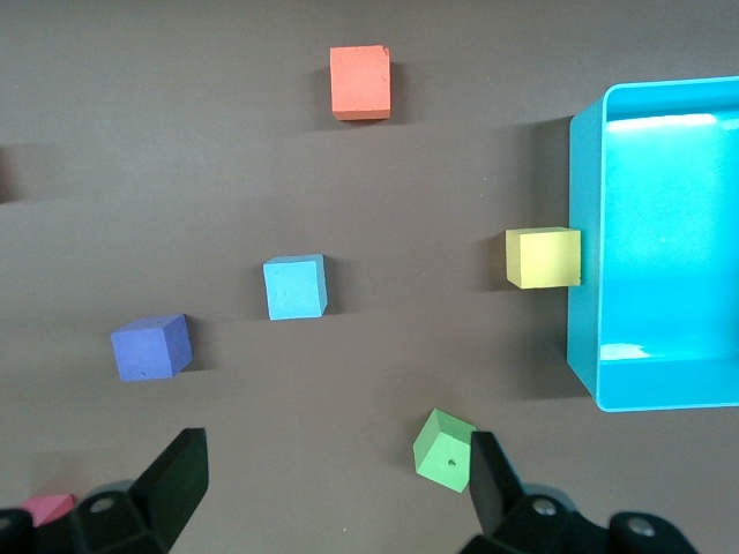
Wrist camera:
Measured from the camera, pixel (498, 311) is 54.8 cm away.
Measured from the camera, pixel (602, 161) is 42.2 cm away.
Measured from the camera, pixel (707, 241) is 52.4 cm away.
Measured from the camera, pixel (555, 401) is 56.7 cm away.
Measured from the camera, pixel (404, 284) is 54.4 cm away.
Measured from the camera, pixel (231, 196) is 52.9 cm away.
The image puts pixel (672, 327) at a depth of 54.4 cm.
